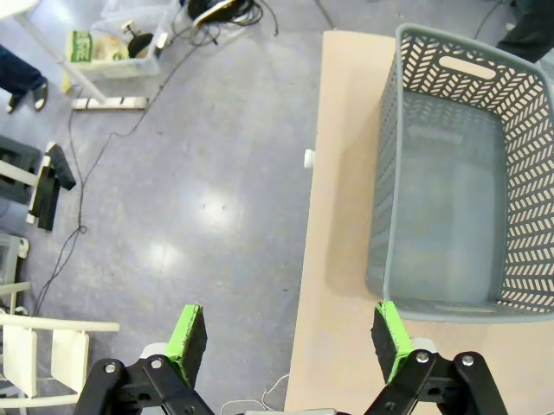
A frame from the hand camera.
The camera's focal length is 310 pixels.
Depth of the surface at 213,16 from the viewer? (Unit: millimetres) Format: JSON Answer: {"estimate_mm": 1476}
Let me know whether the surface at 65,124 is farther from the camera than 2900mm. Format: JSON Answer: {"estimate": false}
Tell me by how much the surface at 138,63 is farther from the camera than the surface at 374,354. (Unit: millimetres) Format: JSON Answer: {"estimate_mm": 1004}
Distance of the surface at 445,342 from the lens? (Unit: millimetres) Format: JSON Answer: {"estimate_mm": 339}
